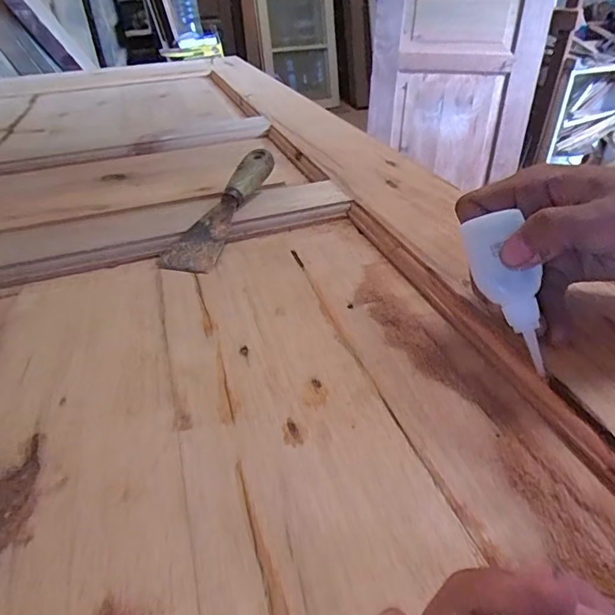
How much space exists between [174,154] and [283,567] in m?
0.560

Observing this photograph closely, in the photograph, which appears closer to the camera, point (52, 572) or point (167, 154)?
point (52, 572)

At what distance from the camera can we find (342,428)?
0.226 meters

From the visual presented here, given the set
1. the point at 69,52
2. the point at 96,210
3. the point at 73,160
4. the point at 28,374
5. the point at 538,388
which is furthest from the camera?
the point at 69,52

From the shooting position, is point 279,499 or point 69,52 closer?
point 279,499

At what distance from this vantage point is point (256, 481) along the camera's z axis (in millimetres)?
204

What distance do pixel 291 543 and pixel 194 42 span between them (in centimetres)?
165.1

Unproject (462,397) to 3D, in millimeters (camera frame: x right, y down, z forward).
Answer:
(80, 47, 236)

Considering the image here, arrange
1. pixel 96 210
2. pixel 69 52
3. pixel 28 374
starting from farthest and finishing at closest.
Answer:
pixel 69 52 → pixel 96 210 → pixel 28 374

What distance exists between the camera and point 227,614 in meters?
0.164

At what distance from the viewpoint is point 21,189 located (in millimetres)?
531

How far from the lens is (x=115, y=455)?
0.731ft

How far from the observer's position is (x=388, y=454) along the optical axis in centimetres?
21.2

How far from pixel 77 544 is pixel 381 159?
45.3 centimetres

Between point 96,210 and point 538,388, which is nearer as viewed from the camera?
point 538,388

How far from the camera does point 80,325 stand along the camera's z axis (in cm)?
31.1

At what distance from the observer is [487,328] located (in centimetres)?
26.7

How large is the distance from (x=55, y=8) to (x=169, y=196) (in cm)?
159.0

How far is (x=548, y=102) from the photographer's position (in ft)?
6.008

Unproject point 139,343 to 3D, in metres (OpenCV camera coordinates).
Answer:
(-0.107, 0.023, 0.291)

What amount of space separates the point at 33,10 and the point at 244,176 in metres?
1.418

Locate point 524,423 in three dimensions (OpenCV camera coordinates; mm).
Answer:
(107, 58, 226)

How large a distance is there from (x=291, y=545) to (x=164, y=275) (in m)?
0.236
